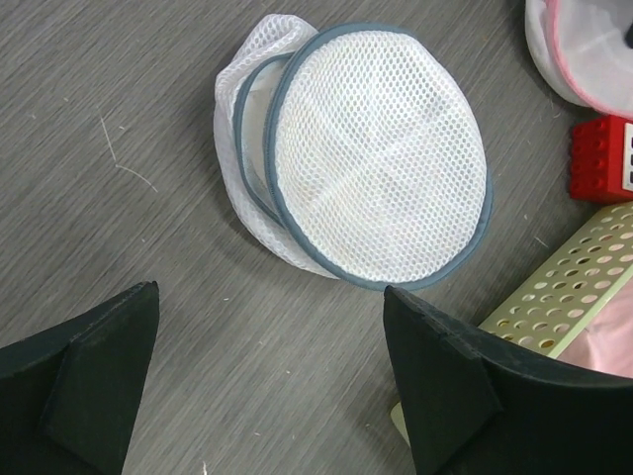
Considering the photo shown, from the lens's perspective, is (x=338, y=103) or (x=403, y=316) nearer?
(x=403, y=316)

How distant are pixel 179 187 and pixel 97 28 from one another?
10.9cm

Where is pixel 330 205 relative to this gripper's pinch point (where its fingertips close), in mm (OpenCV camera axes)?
(24, -37, 101)

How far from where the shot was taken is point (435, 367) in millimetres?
103

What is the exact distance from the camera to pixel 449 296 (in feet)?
1.09

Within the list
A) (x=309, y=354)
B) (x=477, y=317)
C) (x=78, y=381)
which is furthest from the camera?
(x=477, y=317)

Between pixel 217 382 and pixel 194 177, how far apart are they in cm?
13.0

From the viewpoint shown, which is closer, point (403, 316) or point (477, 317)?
point (403, 316)

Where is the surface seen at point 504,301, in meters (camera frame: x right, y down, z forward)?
(0.145, 0.050, 0.345)

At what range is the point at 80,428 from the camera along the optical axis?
85mm

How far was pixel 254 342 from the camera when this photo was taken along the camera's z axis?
273 mm

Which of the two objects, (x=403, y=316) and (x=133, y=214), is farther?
(x=133, y=214)

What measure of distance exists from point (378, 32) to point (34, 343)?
24.9 cm

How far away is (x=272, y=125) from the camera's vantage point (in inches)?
8.64

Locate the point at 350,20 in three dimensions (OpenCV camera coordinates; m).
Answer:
(0.024, -0.159, 0.316)

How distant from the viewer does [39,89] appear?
23.5 centimetres

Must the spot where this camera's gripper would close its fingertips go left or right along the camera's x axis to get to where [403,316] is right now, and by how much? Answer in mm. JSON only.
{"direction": "right", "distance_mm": 42}

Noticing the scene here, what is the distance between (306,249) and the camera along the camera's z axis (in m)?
0.23

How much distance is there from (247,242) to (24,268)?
5.16 inches

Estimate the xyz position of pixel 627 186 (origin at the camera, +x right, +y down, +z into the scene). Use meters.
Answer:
(0.245, -0.040, 0.360)

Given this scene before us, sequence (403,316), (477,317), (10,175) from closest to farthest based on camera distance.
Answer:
1. (403,316)
2. (10,175)
3. (477,317)

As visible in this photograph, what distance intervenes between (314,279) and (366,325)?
0.167 feet

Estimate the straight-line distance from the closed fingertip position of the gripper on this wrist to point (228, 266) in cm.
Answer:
12.9

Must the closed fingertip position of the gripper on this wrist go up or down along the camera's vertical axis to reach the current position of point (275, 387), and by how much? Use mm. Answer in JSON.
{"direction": "down", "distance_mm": 79}

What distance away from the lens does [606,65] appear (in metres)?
0.35

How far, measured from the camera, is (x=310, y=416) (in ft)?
0.93

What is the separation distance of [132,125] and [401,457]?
0.29 meters
